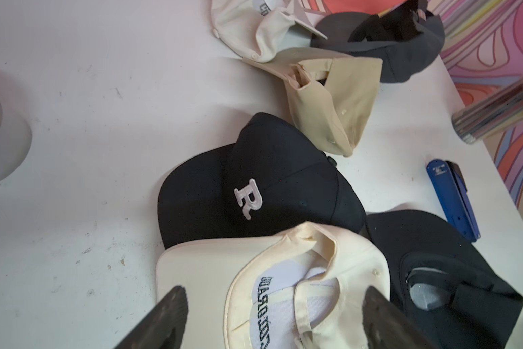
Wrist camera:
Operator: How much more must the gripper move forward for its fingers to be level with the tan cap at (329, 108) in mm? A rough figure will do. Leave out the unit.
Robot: 228
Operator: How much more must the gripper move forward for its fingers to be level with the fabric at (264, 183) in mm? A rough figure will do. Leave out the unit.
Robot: 139
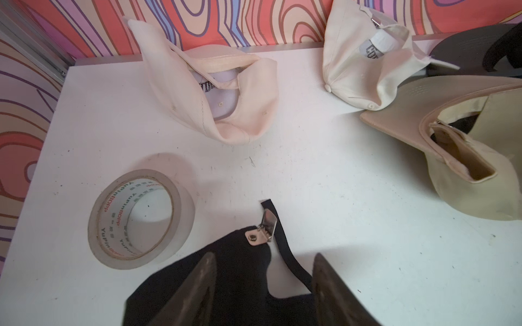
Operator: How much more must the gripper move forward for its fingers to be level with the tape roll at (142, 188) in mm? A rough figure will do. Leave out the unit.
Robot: 128
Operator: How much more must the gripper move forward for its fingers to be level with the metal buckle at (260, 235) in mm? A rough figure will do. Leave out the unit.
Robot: 103
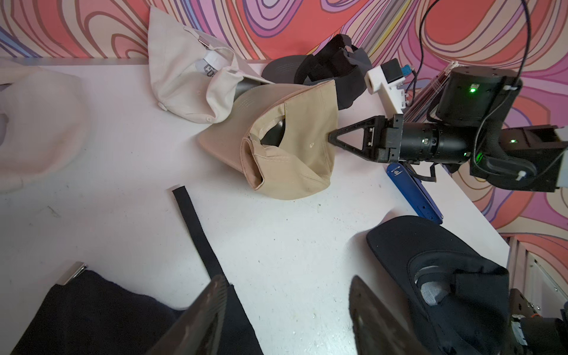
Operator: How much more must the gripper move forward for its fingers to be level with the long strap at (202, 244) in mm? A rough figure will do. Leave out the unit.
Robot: 119
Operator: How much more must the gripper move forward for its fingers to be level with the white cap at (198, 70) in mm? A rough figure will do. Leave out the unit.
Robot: 348
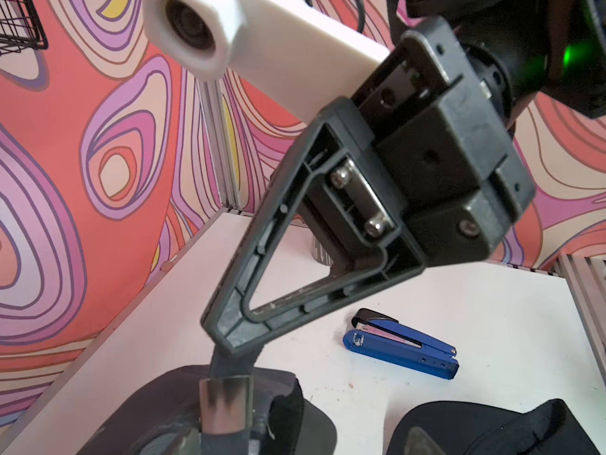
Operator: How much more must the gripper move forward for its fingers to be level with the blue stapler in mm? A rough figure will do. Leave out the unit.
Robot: 289
